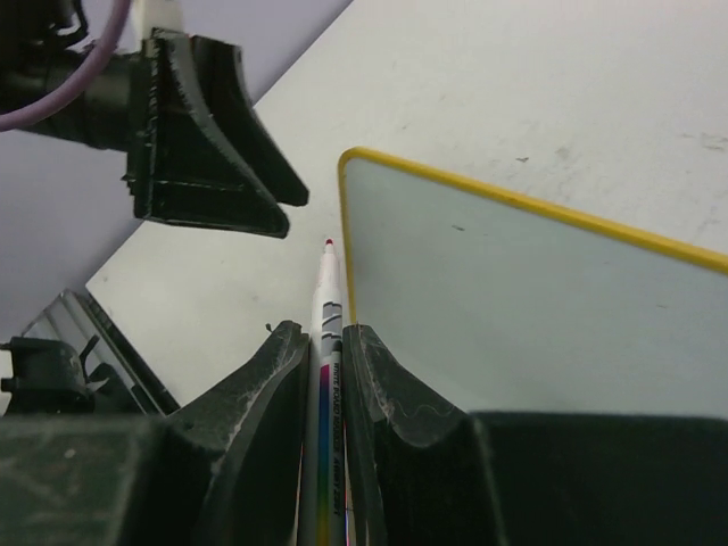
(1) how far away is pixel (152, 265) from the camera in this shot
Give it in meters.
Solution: 0.657
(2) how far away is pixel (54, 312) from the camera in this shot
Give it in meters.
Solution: 0.679
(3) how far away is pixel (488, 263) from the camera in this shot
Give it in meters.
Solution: 0.276
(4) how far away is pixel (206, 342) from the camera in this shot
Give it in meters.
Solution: 0.545
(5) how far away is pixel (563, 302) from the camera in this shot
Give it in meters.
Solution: 0.259
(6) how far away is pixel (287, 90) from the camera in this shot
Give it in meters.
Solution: 0.767
